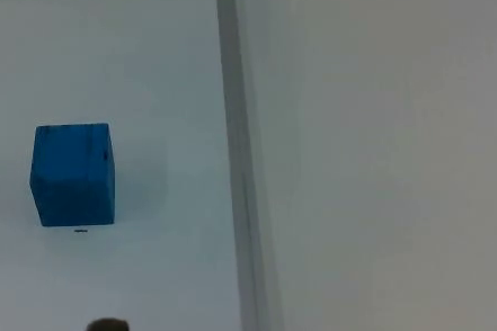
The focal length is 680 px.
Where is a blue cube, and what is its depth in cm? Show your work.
Location: (73, 163)
Edge pixels: (72, 125), (72, 225)
Size in pixels = 225 - 125 = 100 px
Actual size ≈ 6.7 cm
Depth = focal length * actual size / size in pixels = 680 * 6.7 / 100 = 45.6 cm
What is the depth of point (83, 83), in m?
0.55
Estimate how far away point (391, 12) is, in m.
0.60
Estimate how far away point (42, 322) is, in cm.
41.9
